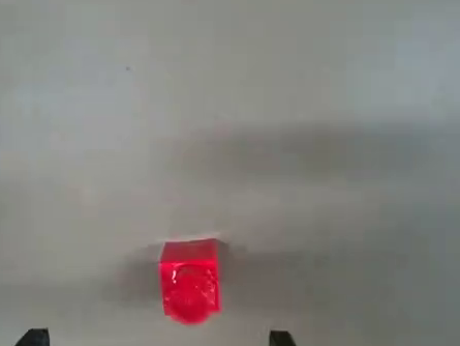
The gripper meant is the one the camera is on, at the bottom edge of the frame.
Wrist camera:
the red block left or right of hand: right
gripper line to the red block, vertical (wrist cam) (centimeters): up by 0.5
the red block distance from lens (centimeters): 21.2
